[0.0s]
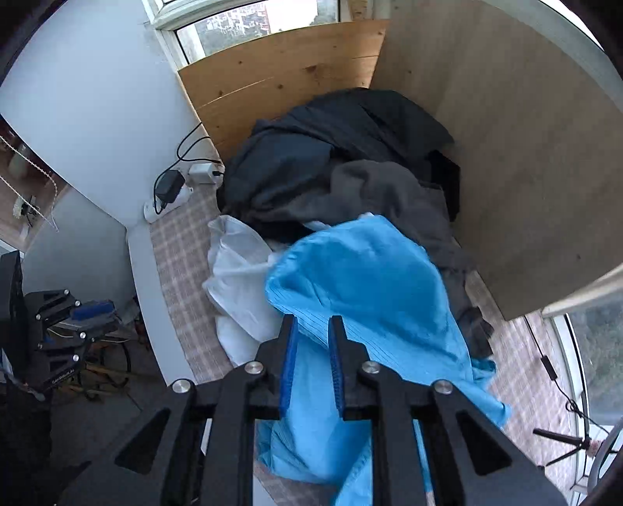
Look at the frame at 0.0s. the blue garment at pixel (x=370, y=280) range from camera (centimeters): 25.9
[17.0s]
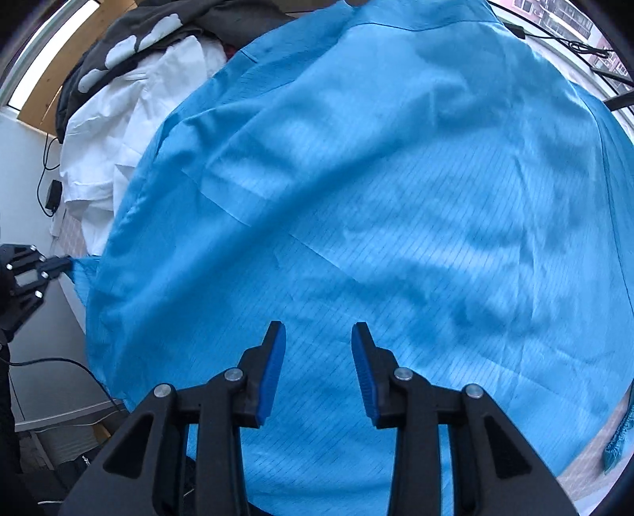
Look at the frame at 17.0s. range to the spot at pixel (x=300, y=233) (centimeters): 16.3
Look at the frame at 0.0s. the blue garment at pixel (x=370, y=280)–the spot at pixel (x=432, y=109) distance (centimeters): 33.2
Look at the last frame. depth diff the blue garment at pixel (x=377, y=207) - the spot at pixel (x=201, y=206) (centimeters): -3.3
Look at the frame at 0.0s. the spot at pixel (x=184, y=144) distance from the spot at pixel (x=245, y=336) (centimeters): 39.0
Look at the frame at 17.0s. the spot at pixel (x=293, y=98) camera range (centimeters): 17.6
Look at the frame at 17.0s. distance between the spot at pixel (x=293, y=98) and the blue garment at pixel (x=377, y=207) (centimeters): 12.4
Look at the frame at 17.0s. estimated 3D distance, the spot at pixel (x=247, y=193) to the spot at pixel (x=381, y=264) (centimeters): 11.2
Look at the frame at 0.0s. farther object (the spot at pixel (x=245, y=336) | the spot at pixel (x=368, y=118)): spot at pixel (x=368, y=118)
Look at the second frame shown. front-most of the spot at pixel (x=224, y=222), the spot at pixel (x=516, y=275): spot at pixel (x=516, y=275)
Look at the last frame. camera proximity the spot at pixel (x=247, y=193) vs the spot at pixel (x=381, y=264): spot at pixel (x=381, y=264)
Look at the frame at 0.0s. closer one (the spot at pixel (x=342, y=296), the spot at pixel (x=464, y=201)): spot at pixel (x=342, y=296)
